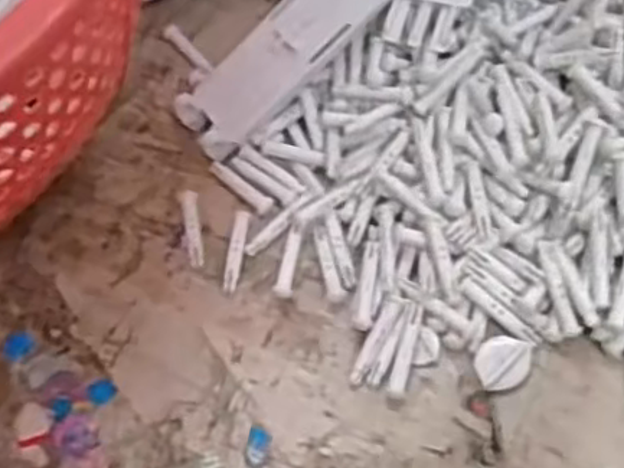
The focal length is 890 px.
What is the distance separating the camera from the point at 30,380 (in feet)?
1.24

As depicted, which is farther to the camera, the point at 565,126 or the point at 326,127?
the point at 326,127

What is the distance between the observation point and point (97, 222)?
1.376ft

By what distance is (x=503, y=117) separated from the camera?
38.1cm

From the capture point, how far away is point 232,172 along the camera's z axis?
42.1cm

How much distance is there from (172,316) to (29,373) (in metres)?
0.06

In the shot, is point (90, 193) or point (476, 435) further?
point (90, 193)

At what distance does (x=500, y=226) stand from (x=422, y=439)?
0.09 m

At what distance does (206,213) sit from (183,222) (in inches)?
0.46

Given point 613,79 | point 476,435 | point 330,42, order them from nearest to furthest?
point 476,435 → point 613,79 → point 330,42

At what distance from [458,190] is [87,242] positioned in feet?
0.56

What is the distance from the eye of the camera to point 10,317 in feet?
1.29

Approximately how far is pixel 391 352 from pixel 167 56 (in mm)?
212

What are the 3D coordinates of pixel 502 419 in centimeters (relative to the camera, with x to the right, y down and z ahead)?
(7.3, 7.1, 34.1)

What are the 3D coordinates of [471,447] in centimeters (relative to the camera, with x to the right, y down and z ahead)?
(6.1, 8.1, 33.7)

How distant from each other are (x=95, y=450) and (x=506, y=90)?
0.23m

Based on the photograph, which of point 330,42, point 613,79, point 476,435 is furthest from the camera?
point 330,42

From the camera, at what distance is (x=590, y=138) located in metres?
0.36

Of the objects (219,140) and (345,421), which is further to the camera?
(219,140)

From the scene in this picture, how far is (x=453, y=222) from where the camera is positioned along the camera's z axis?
374 millimetres

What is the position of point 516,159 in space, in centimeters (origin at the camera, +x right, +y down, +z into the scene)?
(8.6, -3.2, 37.0)

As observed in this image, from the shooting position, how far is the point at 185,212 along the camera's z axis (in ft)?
1.33

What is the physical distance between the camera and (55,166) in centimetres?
38.8
